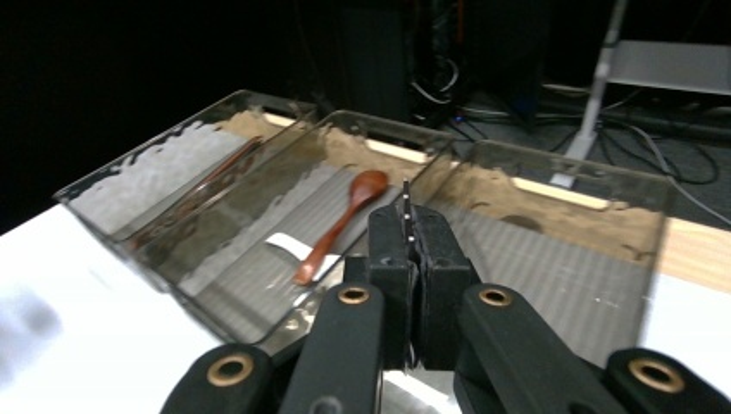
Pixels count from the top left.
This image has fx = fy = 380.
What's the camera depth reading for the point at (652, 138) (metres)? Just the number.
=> 1.45
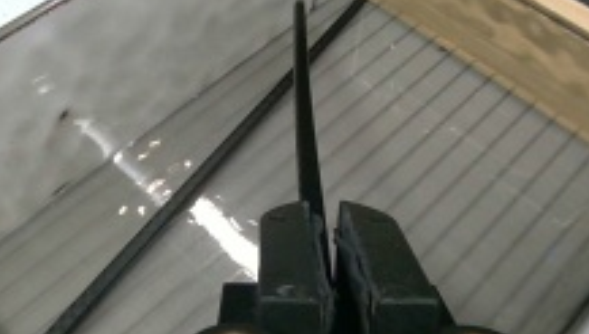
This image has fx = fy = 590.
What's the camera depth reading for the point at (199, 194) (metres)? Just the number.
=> 0.22
